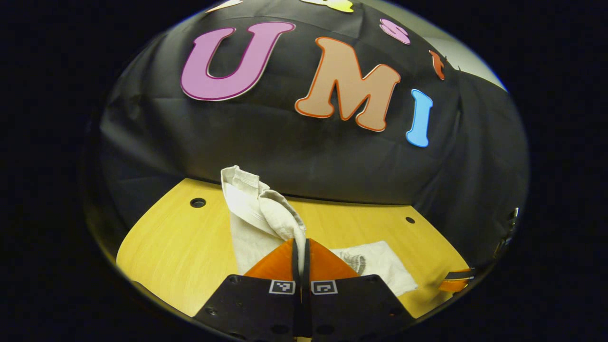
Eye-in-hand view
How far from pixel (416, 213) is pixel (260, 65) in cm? 94.3
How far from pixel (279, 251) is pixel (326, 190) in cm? 43.2
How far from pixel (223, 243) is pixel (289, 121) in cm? 38.8
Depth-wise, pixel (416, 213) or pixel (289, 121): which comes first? pixel (289, 121)
